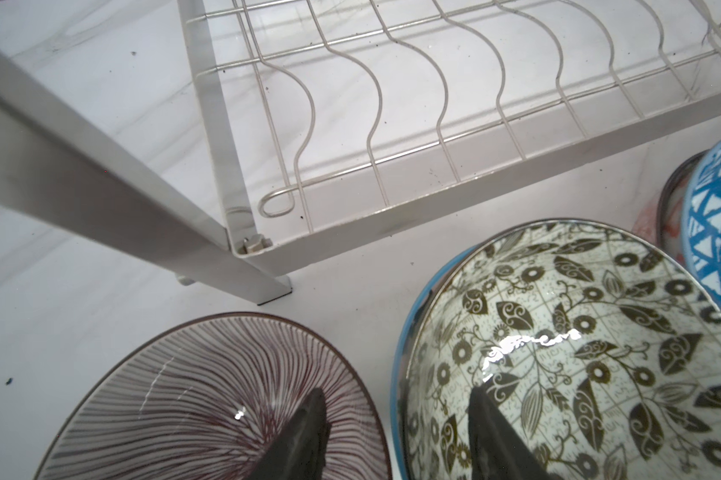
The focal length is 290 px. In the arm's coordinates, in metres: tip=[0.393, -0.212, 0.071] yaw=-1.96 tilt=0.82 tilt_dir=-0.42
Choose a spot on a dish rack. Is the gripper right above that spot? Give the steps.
Dish rack: at (352, 105)
Where the gripper would land: (396, 408)
Gap right in the image ≈ -0.026 m
Gap up in the image ≈ 0.164 m
Image right, in the arm's axes = (cos(yaw), sin(yaw)) = (cos(-1.96), sin(-1.96)) = (-0.379, -0.925)
Image up, in the arm's axes = (-sin(yaw), cos(yaw)) = (0.925, -0.379)
Move = gap right × image right + gap up × image up = -0.026 × (-0.379, -0.925) + 0.164 × (0.925, -0.379) = (0.162, -0.038) m
Target = tip + move = (0.393, -0.212) + (0.162, -0.038) = (0.555, -0.250) m
Length of the move = √(0.162² + (-0.038)²) = 0.166 m
Lined up (within 0.02 m)? 0.166 ≥ 0.02, so no
